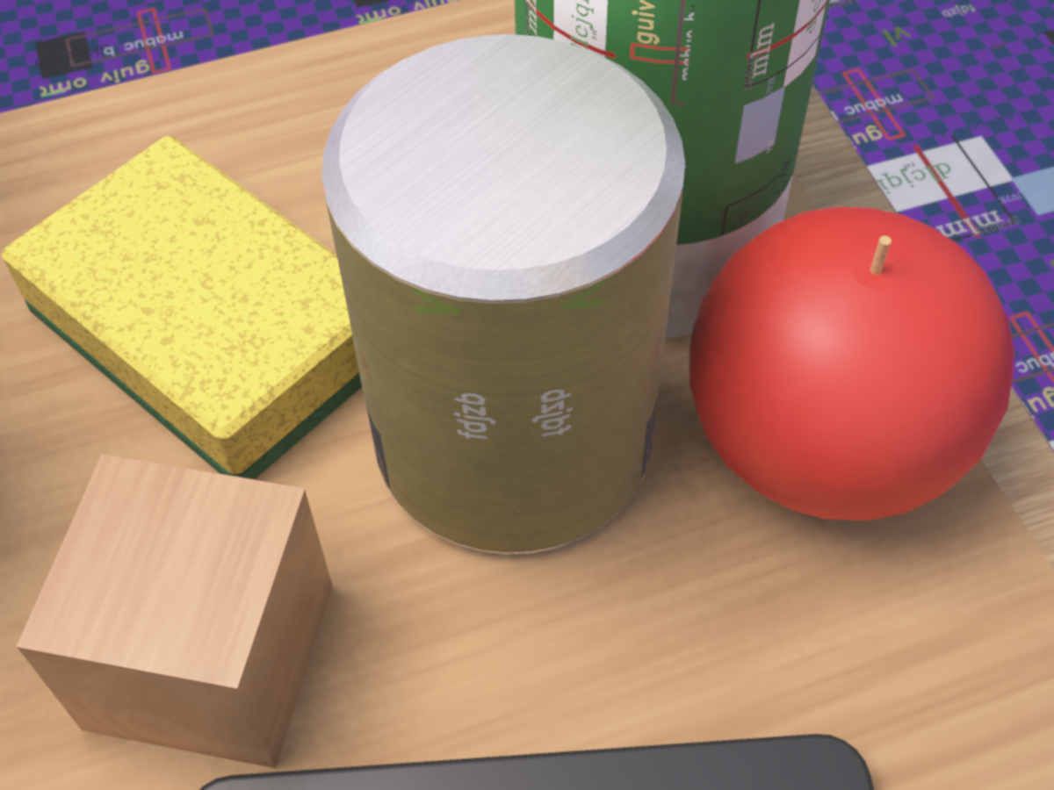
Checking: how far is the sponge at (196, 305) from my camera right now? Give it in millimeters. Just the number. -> 357
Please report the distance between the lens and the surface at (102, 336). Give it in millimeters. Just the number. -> 353
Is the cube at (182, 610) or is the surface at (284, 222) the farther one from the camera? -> surface at (284, 222)
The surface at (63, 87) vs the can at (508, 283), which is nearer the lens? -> can at (508, 283)
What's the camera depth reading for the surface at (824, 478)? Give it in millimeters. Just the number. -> 308
